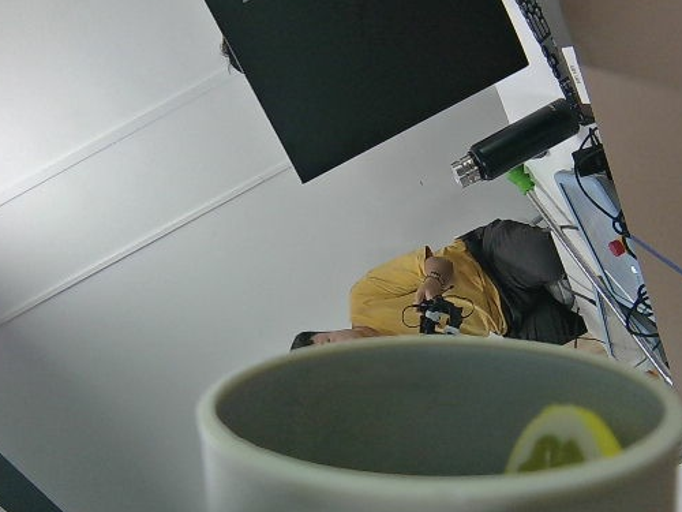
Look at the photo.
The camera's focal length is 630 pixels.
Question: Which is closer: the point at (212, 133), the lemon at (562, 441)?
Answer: The lemon at (562, 441).

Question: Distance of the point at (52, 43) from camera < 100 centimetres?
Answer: no

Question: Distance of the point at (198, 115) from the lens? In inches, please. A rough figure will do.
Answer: Roughly 102 inches.

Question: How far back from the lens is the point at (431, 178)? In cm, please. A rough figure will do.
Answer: 281 centimetres.

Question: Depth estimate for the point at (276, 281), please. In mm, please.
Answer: I'd say 2875 millimetres.

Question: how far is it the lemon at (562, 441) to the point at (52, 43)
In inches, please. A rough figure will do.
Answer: approx 107 inches

